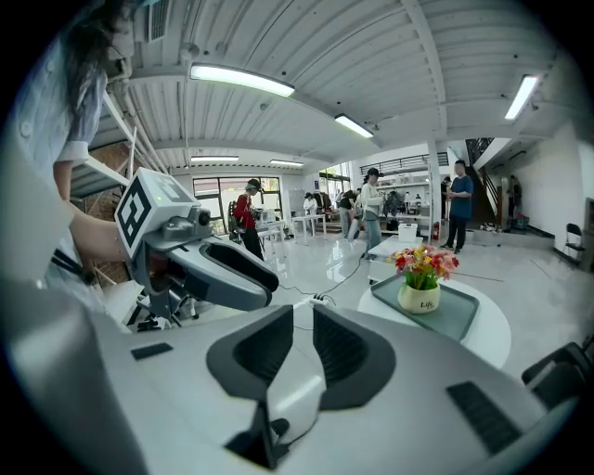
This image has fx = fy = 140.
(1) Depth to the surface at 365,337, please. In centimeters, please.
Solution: Roughly 6 cm from the viewpoint.
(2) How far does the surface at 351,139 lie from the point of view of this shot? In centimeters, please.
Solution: 327 cm from the camera.
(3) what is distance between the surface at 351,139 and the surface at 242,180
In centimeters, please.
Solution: About 376 cm apart.
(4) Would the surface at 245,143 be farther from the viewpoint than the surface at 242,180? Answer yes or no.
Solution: No
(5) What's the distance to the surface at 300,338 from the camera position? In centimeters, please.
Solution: Estimated at 102 cm.
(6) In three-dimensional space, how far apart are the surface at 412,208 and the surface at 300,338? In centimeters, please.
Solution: Close to 391 cm.
